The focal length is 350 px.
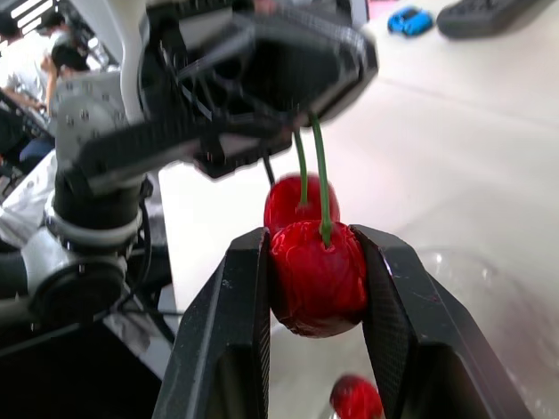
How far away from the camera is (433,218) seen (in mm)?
291

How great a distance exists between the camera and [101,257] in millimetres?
272

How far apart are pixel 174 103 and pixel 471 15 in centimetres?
46.9

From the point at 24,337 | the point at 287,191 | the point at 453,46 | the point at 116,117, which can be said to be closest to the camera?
the point at 287,191

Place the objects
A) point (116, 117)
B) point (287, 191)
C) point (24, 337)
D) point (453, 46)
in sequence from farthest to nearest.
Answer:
1. point (453, 46)
2. point (24, 337)
3. point (116, 117)
4. point (287, 191)

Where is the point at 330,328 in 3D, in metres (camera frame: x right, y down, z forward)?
(0.011, 0.027, 0.077)

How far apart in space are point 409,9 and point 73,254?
1.962ft

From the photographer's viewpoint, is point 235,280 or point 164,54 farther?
point 164,54

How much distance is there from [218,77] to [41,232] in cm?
24.2

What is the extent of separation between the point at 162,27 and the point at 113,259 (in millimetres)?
215

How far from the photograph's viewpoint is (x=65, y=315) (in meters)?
0.270

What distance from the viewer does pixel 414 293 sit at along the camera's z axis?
0.063m

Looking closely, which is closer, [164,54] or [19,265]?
[164,54]

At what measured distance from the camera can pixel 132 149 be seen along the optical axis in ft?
0.360

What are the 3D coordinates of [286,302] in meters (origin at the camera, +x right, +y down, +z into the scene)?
(0.001, 0.021, 0.077)

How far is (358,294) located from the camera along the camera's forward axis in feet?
0.249

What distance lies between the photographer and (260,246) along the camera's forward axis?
77 millimetres

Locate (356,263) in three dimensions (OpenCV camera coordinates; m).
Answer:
(0.017, 0.012, 0.078)

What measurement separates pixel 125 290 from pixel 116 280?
111 millimetres

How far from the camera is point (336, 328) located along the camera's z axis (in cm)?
7.7

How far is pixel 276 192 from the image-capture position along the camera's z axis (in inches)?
4.07

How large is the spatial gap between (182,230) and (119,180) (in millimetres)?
405

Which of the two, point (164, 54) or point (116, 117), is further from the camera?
point (116, 117)
